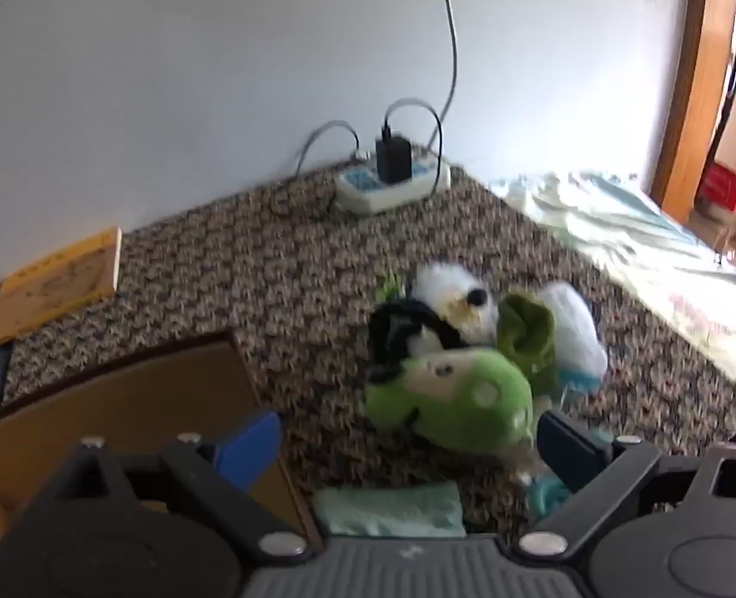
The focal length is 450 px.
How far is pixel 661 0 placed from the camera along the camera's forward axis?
0.827m

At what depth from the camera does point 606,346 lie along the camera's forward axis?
0.393 m

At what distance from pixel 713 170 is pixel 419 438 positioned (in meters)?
1.914

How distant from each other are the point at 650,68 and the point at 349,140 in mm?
934

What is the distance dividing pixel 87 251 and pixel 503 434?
66.3 cm

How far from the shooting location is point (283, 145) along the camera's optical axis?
718 millimetres

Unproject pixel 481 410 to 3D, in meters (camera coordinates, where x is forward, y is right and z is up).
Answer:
(0.266, 0.070, -0.070)

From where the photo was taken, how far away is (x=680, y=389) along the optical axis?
0.337 m

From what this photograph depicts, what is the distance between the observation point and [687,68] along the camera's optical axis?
98.7 centimetres

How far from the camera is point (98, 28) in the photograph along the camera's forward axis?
470 mm

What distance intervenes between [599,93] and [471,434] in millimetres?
1049

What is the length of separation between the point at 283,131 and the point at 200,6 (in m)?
0.262

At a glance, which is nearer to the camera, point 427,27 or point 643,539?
point 643,539

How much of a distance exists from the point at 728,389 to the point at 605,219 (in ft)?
1.792

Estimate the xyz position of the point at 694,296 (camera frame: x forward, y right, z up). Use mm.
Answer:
(604, 548, 7)

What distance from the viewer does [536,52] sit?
804mm

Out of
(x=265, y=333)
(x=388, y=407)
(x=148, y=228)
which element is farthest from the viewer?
(x=148, y=228)

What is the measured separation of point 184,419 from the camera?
332 mm

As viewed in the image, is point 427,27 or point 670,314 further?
point 427,27

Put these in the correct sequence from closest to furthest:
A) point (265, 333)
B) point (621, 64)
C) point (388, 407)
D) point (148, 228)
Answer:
1. point (388, 407)
2. point (265, 333)
3. point (148, 228)
4. point (621, 64)

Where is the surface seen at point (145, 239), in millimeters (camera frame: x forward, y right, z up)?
(647, -359, 96)

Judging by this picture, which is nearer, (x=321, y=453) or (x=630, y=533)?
(x=630, y=533)

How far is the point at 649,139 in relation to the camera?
1.126 m
